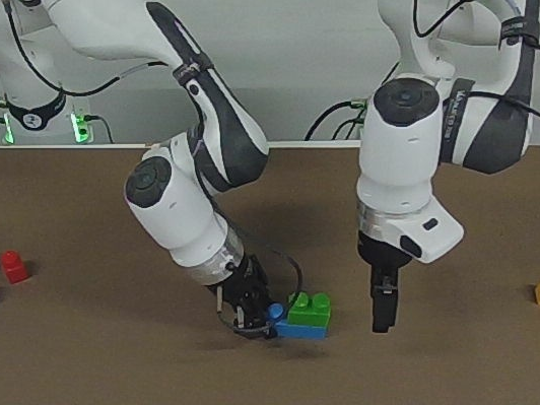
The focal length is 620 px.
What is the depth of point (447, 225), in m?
0.730
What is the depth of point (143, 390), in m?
0.940
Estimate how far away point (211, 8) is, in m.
1.689
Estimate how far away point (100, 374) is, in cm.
95.2
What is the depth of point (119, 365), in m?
0.962
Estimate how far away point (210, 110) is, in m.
0.799
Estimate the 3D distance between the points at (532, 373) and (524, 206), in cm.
34.8
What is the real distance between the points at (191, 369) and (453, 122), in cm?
51.7
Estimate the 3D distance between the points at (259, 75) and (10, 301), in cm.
115.9
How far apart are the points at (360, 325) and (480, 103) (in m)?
0.427
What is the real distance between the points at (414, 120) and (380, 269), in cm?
21.9
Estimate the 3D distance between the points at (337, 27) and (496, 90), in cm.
116.6
